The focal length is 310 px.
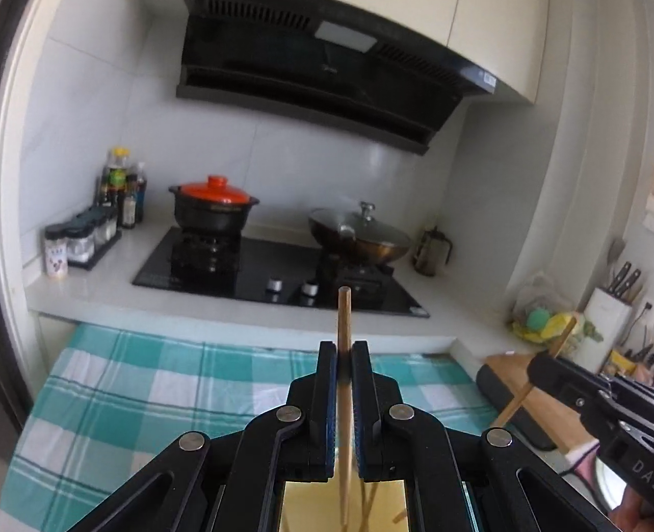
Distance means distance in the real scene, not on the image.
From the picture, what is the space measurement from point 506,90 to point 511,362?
81.8cm

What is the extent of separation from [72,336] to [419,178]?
48.53 inches

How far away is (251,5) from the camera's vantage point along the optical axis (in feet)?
1.797

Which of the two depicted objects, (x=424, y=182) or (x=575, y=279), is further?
(x=424, y=182)

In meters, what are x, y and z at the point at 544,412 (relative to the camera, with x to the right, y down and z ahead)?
(0.429, 0.291, 0.466)

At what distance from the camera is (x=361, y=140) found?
108.1cm

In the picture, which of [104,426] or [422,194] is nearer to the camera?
[104,426]

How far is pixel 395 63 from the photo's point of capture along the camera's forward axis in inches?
31.02

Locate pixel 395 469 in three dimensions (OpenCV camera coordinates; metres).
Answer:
(0.016, 0.049, 0.063)

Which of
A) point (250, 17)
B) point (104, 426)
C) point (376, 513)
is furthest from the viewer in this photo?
point (250, 17)

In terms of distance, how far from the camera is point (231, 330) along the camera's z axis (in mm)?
583

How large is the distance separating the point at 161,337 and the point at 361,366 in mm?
566

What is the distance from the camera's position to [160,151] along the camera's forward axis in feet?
3.013

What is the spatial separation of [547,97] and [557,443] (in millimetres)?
966

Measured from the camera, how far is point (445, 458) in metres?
0.057

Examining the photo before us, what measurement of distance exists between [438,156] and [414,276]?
0.504m

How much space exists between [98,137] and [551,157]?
1332 mm

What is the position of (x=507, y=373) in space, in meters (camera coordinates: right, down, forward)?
(0.402, 0.239, 0.592)

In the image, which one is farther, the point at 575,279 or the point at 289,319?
the point at 575,279

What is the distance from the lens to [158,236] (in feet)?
2.851

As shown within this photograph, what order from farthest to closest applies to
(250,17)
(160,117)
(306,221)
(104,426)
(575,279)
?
1. (306,221)
2. (160,117)
3. (575,279)
4. (250,17)
5. (104,426)

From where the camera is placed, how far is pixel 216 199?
2.338 ft

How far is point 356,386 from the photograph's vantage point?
0.089 metres
